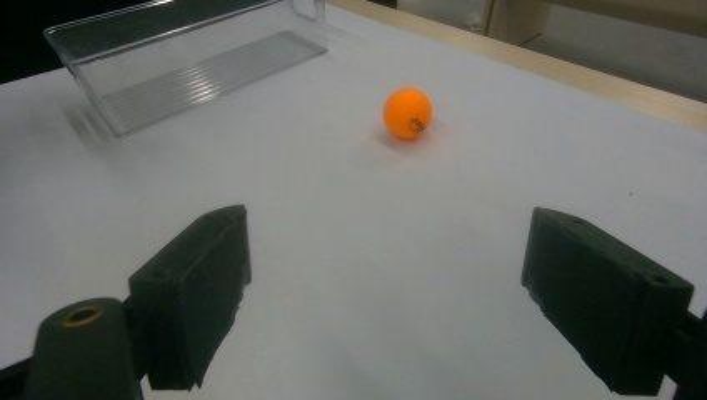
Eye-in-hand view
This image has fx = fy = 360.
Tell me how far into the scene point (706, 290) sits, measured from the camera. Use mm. ~204 mm
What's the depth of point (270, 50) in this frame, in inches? ~15.3 in
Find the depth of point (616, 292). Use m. ~0.070 m
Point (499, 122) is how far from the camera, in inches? ~12.8 in
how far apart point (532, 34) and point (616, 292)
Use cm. ~226.9 cm
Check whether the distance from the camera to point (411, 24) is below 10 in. no
